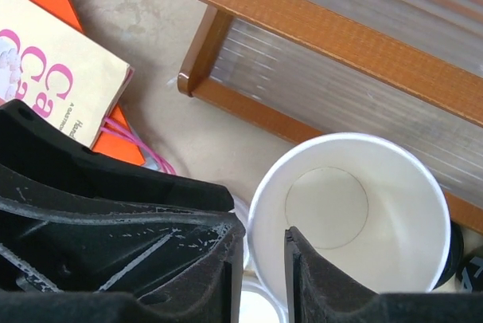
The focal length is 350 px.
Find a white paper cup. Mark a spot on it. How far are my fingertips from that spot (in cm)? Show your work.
Where the fingertips would meet: pixel (262, 232), depth ~ 15.0 cm
White paper cup: pixel (348, 187), depth ~ 21.2 cm
Ahead = object depth - fingertip depth = 21.2 - 15.0 = 6.2 cm
Right of the fingertips ~ 5.2 cm
Down from the fingertips ~ -2.1 cm
Total distance = sqrt(ahead**2 + right**2 + down**2) = sqrt(6.2**2 + 5.2**2 + (-2.1)**2) = 8.4 cm
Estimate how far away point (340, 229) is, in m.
0.222
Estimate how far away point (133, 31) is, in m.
0.349
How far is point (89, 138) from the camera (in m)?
0.329
